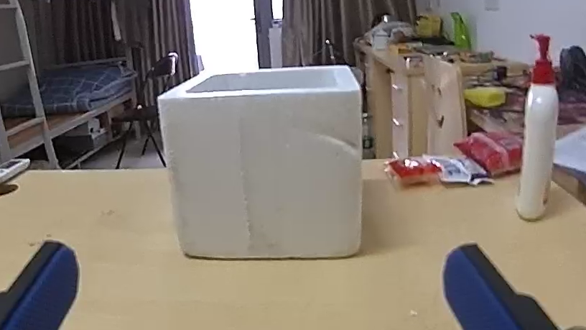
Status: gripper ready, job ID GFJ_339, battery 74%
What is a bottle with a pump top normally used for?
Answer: Dispensing liquid, such as soap or lotion
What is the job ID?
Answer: GFJ_339
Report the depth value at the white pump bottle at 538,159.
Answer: 39.2 cm
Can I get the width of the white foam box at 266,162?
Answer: 17.3 cm
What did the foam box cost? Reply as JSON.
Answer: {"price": null, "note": "can't tell from the photo"}
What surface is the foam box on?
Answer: It is on a light wood-coloured tabletop.
